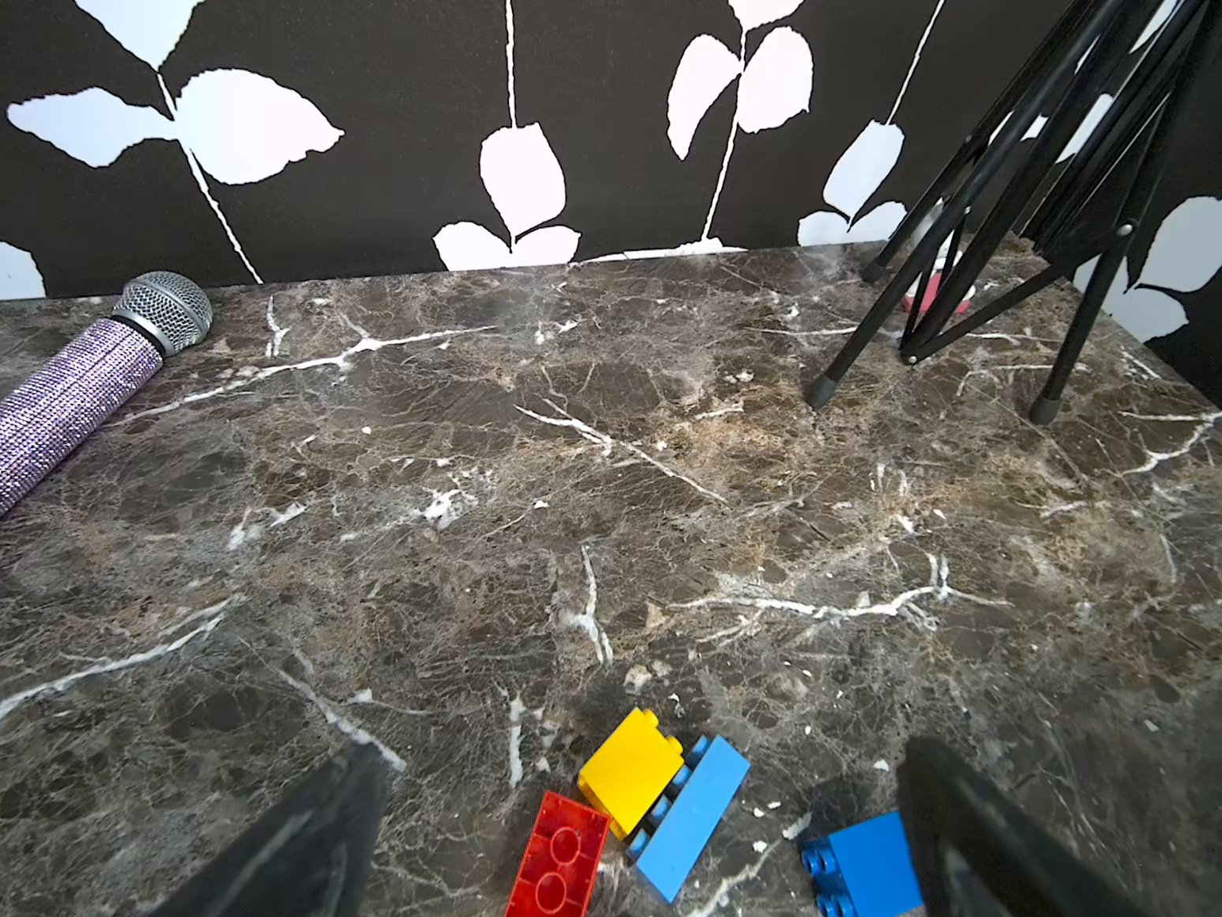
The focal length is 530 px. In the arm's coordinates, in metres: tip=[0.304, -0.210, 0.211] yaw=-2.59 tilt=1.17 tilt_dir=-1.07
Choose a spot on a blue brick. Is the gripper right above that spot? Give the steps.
Blue brick: at (684, 819)
Going straight down, the gripper lands at: (580, 868)
Offset right in the picture ≈ 0.044 m
Offset up in the picture ≈ 0.015 m
Picture right, in the arm's axes = (cos(yaw), sin(yaw)) = (cos(-2.59), sin(-2.59)) = (-0.852, -0.524)
Picture up, in the arm's axes = (-sin(yaw), cos(yaw)) = (0.524, -0.852)
Move = offset right * picture right + offset up * picture up = 0.044 * (-0.852, -0.524) + 0.015 * (0.524, -0.852) = (-0.030, -0.036) m
New position = tip + move = (0.304, -0.210) + (-0.030, -0.036) = (0.274, -0.246) m
Length of the move = sqrt((-0.030)^2 + (-0.036)^2) = 0.047 m
Lined up (within 0.02 m)? 0.047 >= 0.02, so no
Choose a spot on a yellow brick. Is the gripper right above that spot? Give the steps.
Yellow brick: at (626, 774)
Going straight down, the gripper lands at: (580, 868)
Offset right in the picture ≈ 0.018 m
Offset up in the picture ≈ 0.031 m
Picture right, in the arm's axes = (cos(yaw), sin(yaw)) = (cos(-2.59), sin(-2.59)) = (-0.852, -0.524)
Picture up, in the arm's axes = (-sin(yaw), cos(yaw)) = (0.524, -0.852)
Move = offset right * picture right + offset up * picture up = 0.018 * (-0.852, -0.524) + 0.031 * (0.524, -0.852) = (0.001, -0.036) m
New position = tip + move = (0.304, -0.210) + (0.001, -0.036) = (0.305, -0.246) m
Length of the move = sqrt(0.001^2 + (-0.036)^2) = 0.036 m
Lined up (within 0.02 m)? 0.036 >= 0.02, so no
